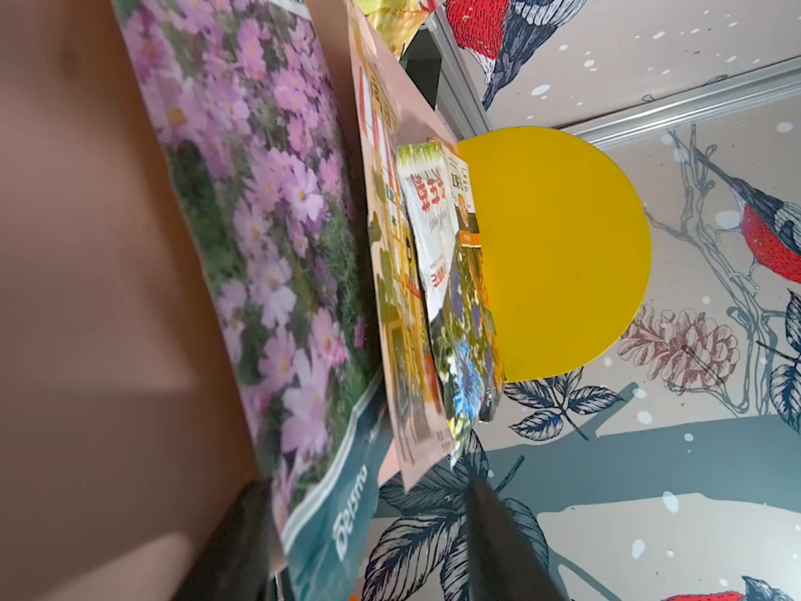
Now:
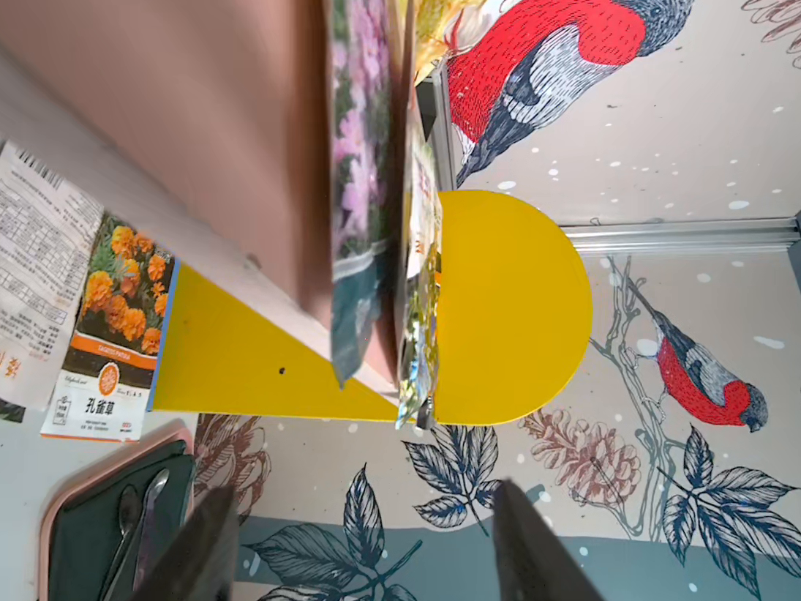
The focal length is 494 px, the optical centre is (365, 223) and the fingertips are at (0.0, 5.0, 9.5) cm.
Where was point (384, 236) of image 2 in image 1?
[367, 383]
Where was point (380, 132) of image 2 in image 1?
[339, 269]
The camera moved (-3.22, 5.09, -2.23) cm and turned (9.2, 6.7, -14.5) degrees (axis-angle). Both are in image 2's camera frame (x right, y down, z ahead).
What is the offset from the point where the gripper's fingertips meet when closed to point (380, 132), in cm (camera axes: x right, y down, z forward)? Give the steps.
Same point in image 1: (339, 269)
Lens distortion: small
Corrected for the turn = (339, 269) rotated by (-9.2, -6.7, 14.5) degrees = (258, 336)
Disparity in y = 336 − 132 = 204 px
Pixels from centre = 336 − 223 = 113 px
Depth = (focal length × move down − pixels from centre × move ahead) ÷ disparity = (494 × 5.09 − 113 × (-2.23)) ÷ 204 = (2514.46 − (-251.99)) ÷ 204 = 2766.45 ÷ 204 = 13.6 cm
Right of the camera ≈ 0.4 cm
Down from the camera ≈ -2.3 cm
Offset = (right, down, depth) − fingertips = (0.4, -2.3, 13.6) − (0.0, 5.0, 9.5) = (0.4, -7.3, 4.1) cm
Between the fingers? no
